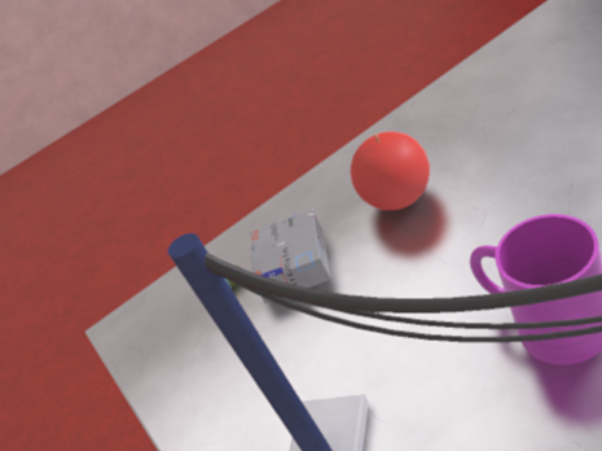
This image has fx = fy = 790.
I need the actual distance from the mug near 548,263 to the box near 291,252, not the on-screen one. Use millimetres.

261 mm

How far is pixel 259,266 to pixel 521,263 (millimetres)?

273 mm

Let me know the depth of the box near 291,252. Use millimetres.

794 mm

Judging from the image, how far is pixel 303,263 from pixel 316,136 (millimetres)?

1409 mm

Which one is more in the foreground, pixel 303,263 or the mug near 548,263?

The mug near 548,263

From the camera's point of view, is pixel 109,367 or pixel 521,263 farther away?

Pixel 109,367

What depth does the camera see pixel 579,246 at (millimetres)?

614 mm

